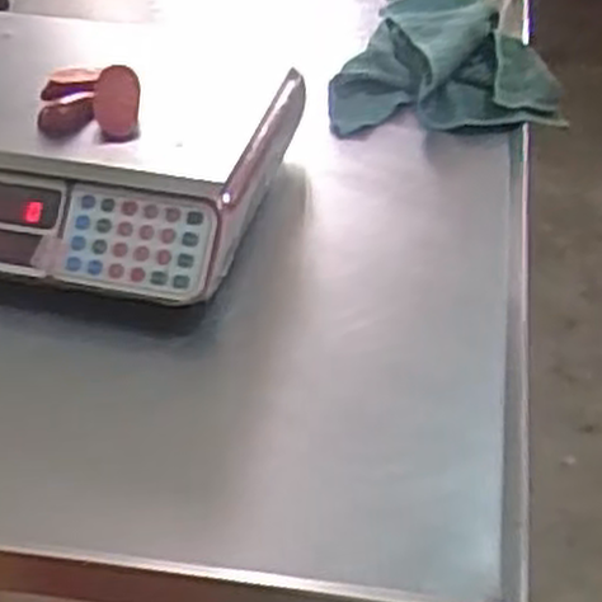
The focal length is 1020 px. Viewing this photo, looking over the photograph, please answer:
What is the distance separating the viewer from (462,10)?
1121mm

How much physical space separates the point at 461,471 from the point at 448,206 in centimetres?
30.3

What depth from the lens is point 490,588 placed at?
0.658 meters

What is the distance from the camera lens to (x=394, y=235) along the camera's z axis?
94.3 centimetres

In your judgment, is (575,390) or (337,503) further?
(575,390)

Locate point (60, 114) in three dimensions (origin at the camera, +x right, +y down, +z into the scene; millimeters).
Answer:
(-217, -168, 919)

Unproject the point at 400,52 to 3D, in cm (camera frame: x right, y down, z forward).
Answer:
(10.7, -26.7, 111.0)

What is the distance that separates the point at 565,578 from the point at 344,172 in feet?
2.802

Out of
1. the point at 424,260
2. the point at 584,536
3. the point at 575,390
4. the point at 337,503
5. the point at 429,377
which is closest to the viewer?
the point at 337,503

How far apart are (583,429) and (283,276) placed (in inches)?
42.25

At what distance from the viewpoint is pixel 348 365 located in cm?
83.1

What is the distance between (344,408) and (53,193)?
1.010 ft

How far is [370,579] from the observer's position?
0.669m

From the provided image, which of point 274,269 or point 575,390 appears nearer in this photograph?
point 274,269

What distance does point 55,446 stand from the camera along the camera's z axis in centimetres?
80.0

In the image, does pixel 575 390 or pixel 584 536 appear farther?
pixel 575 390

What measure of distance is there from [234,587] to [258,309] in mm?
282

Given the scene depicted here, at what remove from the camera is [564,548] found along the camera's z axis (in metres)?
1.620

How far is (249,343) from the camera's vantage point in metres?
0.850

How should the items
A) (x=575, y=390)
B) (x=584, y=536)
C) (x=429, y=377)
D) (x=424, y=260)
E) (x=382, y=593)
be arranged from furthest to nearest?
(x=575, y=390)
(x=584, y=536)
(x=424, y=260)
(x=429, y=377)
(x=382, y=593)

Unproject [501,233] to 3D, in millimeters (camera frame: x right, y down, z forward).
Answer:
(177, -60, 906)

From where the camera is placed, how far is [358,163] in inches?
41.12

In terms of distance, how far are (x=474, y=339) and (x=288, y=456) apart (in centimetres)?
18.4
